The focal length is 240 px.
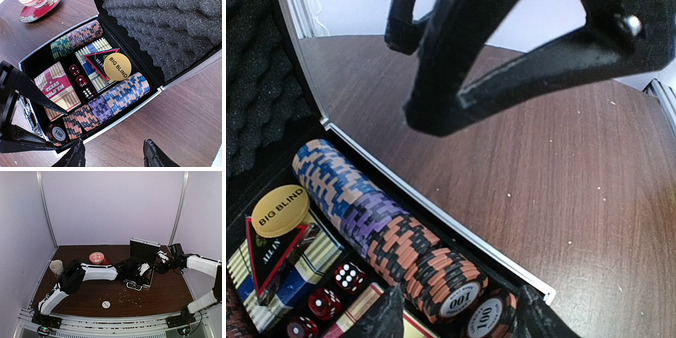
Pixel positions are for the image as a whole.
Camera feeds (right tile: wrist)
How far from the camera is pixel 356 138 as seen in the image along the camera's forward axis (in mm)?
210

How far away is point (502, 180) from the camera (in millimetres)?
188

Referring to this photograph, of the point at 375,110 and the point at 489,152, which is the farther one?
the point at 375,110

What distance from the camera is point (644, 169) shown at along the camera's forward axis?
19.8cm

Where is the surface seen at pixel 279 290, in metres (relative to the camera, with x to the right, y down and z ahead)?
(-0.113, 0.073, 0.109)

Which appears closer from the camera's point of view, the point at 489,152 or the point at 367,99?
the point at 489,152

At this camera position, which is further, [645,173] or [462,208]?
[645,173]

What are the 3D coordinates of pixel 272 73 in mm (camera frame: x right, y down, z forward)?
(-122, -67, 113)

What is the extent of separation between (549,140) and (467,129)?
78 mm

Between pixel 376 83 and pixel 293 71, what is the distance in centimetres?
13.7

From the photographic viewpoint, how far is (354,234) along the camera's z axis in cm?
12.0

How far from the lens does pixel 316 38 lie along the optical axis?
13.86 inches

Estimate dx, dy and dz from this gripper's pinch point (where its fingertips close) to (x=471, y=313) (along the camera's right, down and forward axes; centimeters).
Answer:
(0.8, 2.7, 3.0)

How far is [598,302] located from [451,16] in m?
0.185

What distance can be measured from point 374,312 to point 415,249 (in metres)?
0.046

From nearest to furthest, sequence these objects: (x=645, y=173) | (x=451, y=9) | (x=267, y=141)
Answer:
(x=451, y=9)
(x=267, y=141)
(x=645, y=173)

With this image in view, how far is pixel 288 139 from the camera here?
0.500 ft

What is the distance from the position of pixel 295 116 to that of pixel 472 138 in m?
0.153

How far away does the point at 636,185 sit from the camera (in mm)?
186

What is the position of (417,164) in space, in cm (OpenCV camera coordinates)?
(-3.3, -1.0, 19.4)

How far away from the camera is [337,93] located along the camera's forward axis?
0.249 metres

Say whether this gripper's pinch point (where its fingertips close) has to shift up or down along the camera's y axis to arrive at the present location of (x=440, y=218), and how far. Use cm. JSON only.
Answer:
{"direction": "up", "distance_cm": 2.9}

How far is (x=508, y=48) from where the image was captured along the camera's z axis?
0.318 m

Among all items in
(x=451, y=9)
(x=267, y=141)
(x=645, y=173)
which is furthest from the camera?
(x=645, y=173)

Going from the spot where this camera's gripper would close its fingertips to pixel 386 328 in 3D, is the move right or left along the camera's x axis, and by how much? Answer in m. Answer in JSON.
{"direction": "left", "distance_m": 0.027}

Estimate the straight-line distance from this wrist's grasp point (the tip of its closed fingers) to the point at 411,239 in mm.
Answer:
40

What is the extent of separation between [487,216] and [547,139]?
99mm
